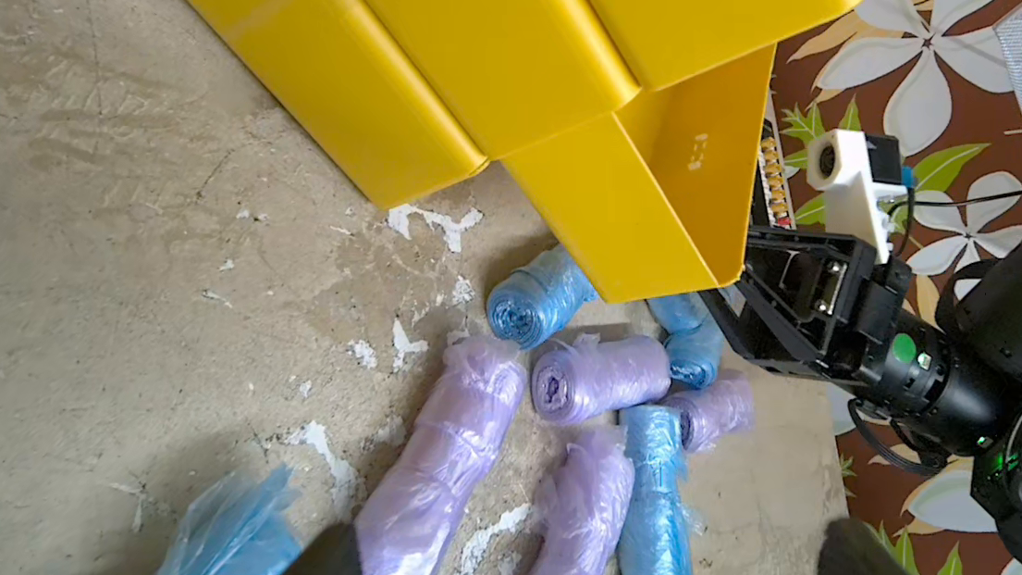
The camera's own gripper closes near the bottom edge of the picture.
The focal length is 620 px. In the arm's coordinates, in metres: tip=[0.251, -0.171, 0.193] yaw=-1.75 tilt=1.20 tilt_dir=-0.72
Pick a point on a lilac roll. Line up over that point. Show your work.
Lilac roll: at (405, 525)
Going straight down, the gripper lands at: (176, 549)
Offset right in the image ≈ 0.076 m
Offset up in the image ≈ 0.006 m
Image right, in the arm's axes = (cos(yaw), sin(yaw)) = (cos(-1.75), sin(-1.75)) = (-0.178, -0.984)
Image up, in the arm's axes = (-sin(yaw), cos(yaw)) = (0.984, -0.178)
Move = offset right × image right + offset up × image up = 0.076 × (-0.178, -0.984) + 0.006 × (0.984, -0.178) = (-0.008, -0.076) m
New position = tip + move = (0.251, -0.171) + (-0.008, -0.076) = (0.243, -0.247) m
Distance to move = √((-0.008)² + (-0.076)²) = 0.076 m
Already lined up (within 0.02 m)? 0.076 ≥ 0.02, so no
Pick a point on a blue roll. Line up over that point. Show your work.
Blue roll: at (535, 301)
Going straight down, the gripper lands at: (176, 549)
Offset right in the image ≈ 0.135 m
Offset up in the image ≈ 0.102 m
Image right, in the arm's axes = (cos(yaw), sin(yaw)) = (cos(-1.75), sin(-1.75)) = (-0.178, -0.984)
Image up, in the arm's axes = (-sin(yaw), cos(yaw)) = (0.984, -0.178)
Move = offset right × image right + offset up × image up = 0.135 × (-0.178, -0.984) + 0.102 × (0.984, -0.178) = (0.076, -0.151) m
New position = tip + move = (0.251, -0.171) + (0.076, -0.151) = (0.327, -0.322) m
Distance to move = √(0.076² + (-0.151)²) = 0.169 m
Already lined up (within 0.02 m)? 0.169 ≥ 0.02, so no
